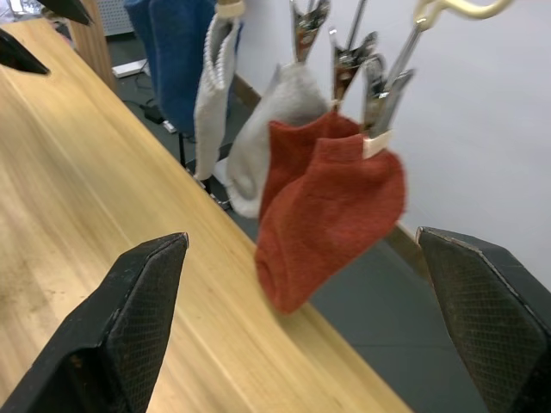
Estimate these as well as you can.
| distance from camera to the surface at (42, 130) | 392 millimeters |
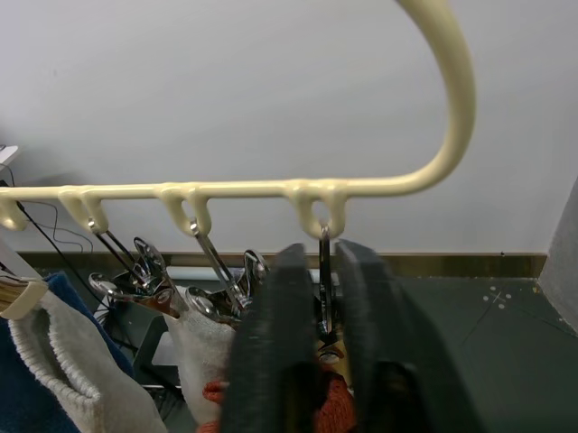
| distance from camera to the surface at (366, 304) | 71 millimeters |
